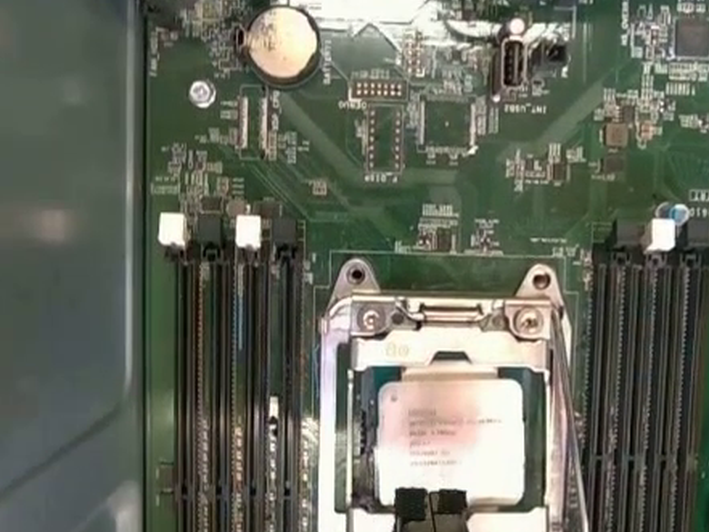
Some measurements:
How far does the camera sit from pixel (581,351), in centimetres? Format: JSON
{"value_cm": 19.0}

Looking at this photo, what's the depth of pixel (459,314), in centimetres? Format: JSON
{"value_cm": 18.7}

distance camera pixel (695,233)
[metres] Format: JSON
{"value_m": 0.171}

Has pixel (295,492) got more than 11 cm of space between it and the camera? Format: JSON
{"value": true}

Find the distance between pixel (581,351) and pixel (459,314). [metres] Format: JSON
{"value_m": 0.040}

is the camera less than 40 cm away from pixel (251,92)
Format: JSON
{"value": true}

